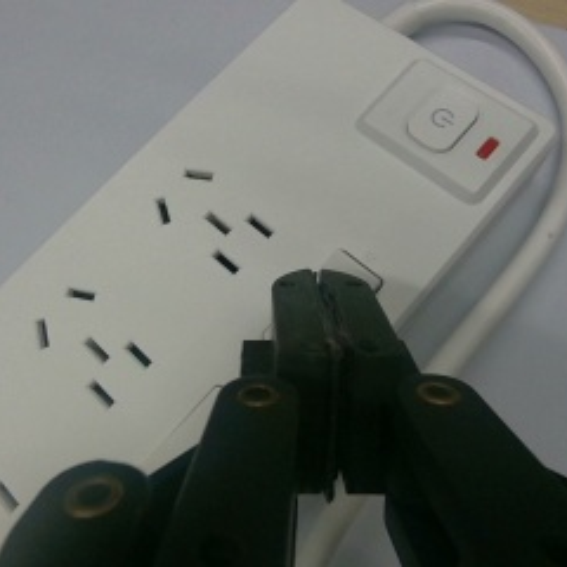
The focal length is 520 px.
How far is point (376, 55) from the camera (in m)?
0.142
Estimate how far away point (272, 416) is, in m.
0.067
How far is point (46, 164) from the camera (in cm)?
17.8
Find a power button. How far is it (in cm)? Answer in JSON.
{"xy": [442, 116], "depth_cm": 13.1}
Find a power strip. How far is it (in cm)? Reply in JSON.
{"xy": [343, 159], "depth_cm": 13.4}
